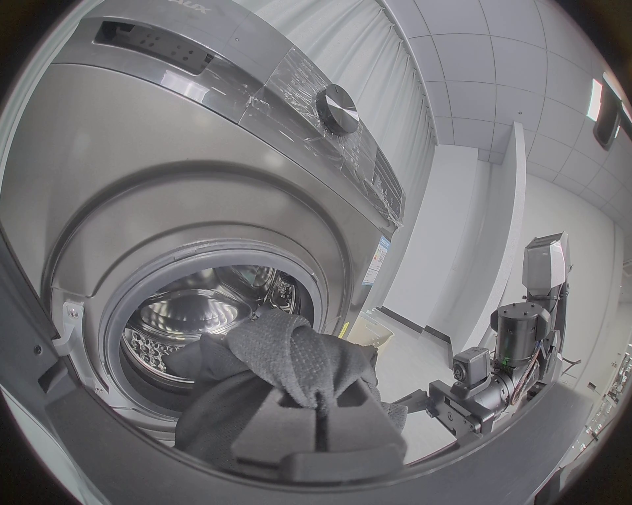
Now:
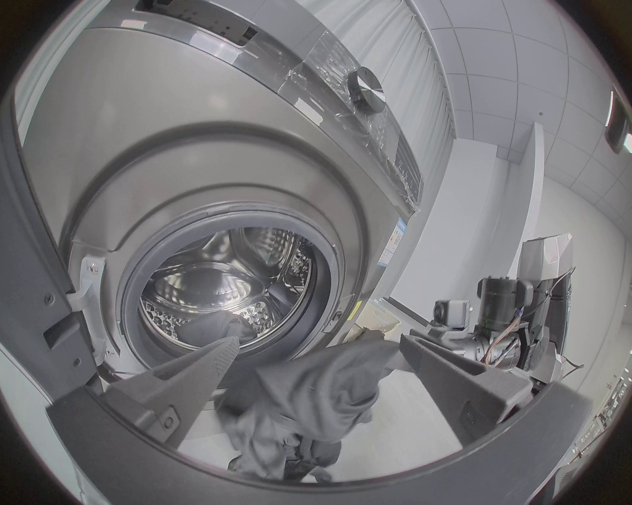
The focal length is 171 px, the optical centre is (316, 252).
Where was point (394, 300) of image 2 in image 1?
[387, 309]
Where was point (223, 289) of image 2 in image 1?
[210, 314]
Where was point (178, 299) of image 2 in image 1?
[164, 326]
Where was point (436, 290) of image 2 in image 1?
[427, 296]
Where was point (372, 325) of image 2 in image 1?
[365, 340]
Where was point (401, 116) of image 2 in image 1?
[382, 128]
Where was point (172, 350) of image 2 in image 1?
[159, 383]
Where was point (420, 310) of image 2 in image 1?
[414, 318]
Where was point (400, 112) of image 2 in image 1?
[380, 124]
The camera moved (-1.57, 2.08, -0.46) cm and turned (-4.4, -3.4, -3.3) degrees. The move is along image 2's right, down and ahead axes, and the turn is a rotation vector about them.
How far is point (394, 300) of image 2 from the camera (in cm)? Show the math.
In image 1: (387, 309)
Lens distortion: too large to triangulate
Depth by eye ≈ 233.6 cm
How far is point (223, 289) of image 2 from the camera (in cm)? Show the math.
In image 1: (210, 314)
Lens distortion: too large to triangulate
Depth by eye ≈ 49.5 cm
